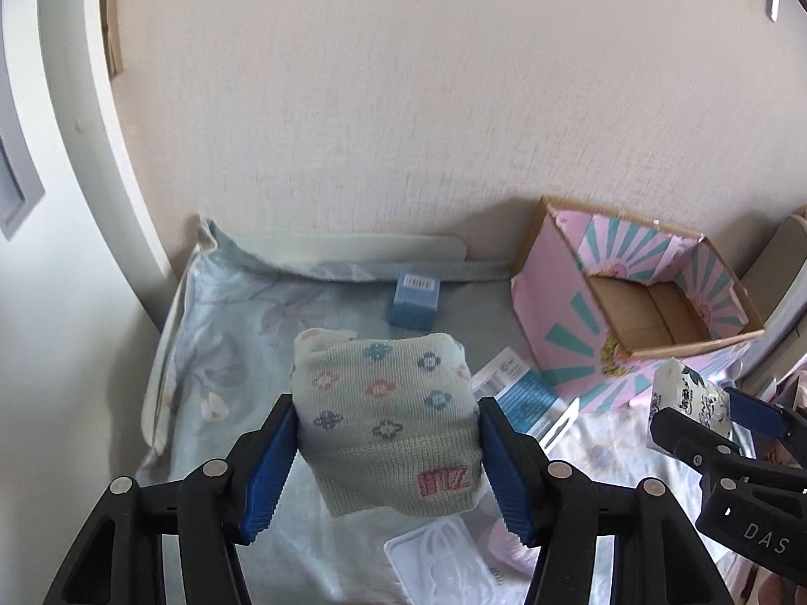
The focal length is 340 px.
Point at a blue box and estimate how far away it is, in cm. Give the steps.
Location: (414, 310)
Opposite edges: (409, 328), (421, 276)
Apparent span = √((421 − 409)² + (328 − 276)²) = 53 px
Real span ≈ 5.3 cm
Depth = focal length × real span ÷ apparent span = 340 × 5.3 ÷ 53 = 34.0 cm
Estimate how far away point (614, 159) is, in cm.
25.4
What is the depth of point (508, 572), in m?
0.179
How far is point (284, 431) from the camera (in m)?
0.101
